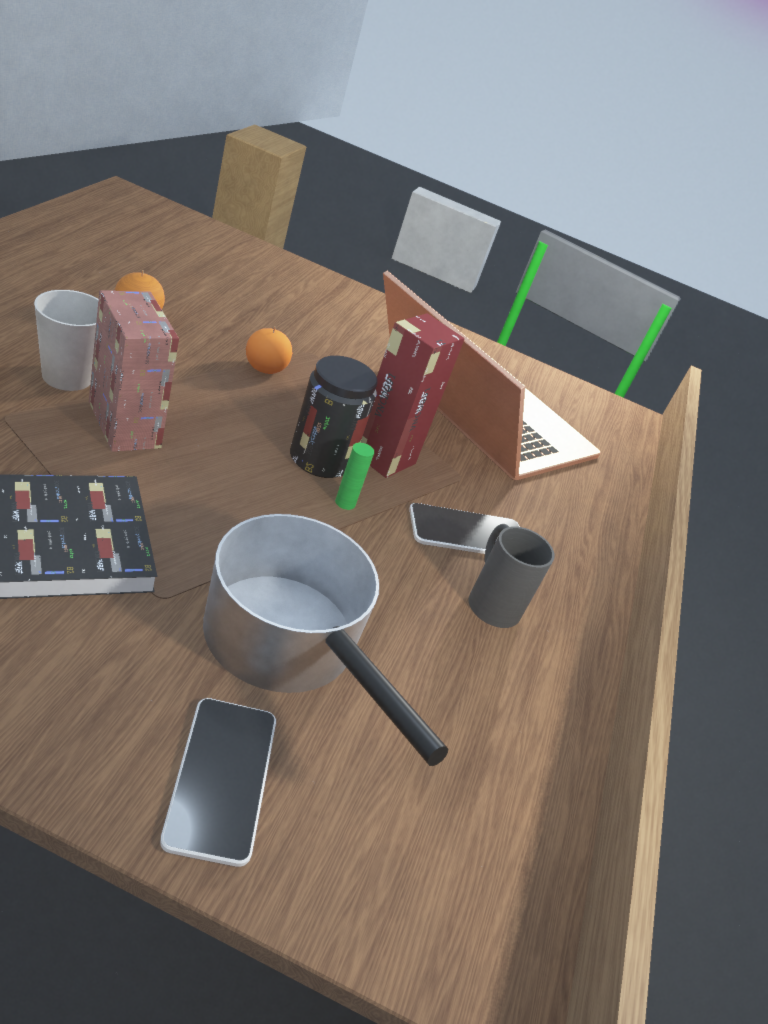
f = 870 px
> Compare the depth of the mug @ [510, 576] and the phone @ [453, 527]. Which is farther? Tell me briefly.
The phone is the more distant one.
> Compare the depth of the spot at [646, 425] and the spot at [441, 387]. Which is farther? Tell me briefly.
The spot at [646, 425] is the more distant one.
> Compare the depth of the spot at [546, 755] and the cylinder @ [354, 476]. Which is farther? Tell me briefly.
The cylinder @ [354, 476] is the more distant one.
